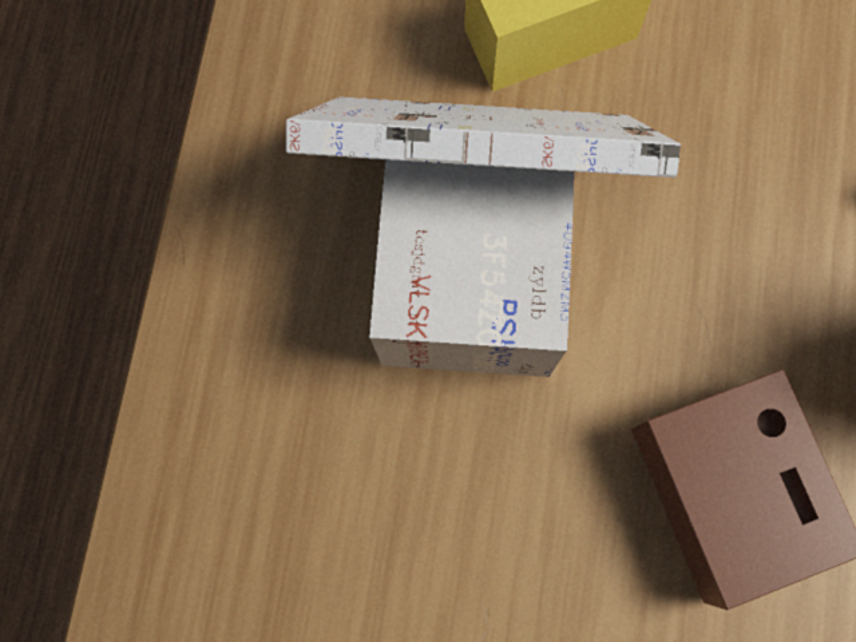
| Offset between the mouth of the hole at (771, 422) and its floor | 11 mm |
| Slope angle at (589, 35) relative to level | 90 deg |
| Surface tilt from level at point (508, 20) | 0 deg |
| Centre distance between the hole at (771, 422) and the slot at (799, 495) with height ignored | 31 mm |
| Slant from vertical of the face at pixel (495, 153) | 60 deg |
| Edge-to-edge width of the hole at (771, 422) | 12 mm |
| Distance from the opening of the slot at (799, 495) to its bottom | 8 mm |
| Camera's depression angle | 78 deg |
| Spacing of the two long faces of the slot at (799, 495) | 7 mm |
